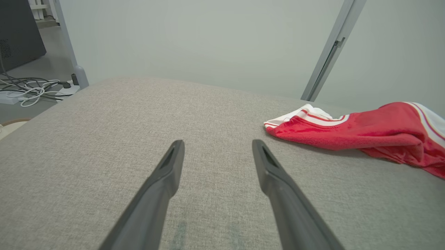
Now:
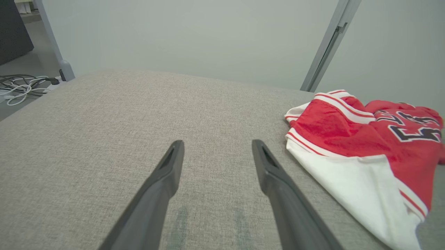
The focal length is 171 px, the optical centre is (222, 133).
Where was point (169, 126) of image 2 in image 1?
[183, 127]
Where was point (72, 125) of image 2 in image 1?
[99, 124]
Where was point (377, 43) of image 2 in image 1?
[374, 56]
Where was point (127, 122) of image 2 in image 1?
[147, 123]
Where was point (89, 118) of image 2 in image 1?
[113, 119]
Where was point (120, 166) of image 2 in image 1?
[143, 159]
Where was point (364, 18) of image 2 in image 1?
[361, 33]
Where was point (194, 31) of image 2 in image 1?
[202, 43]
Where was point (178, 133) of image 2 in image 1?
[190, 133]
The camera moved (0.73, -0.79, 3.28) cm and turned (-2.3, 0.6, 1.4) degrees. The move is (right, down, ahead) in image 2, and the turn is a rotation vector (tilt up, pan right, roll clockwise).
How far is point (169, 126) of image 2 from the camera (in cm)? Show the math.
In image 1: (183, 127)
Lens distortion: small
With the camera's turn undone = (183, 127) rotated by (2.3, -0.6, -1.4) degrees = (181, 121)
Parallax in x = 181 − 169 = 12 px
Pixels from centre = 181 − 222 = -41 px
Depth = (focal length × move right − pixels from centre × move ahead) ÷ parallax = (171 × 0.73 − (-41) × 3.28) ÷ 12 = (124.83 − (-134.48)) ÷ 12 = 259.31 ÷ 12 = 21.6 cm
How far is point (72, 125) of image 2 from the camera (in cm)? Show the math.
In image 1: (99, 124)
Lens distortion: too large to triangulate
Depth ≈ 21.1 cm
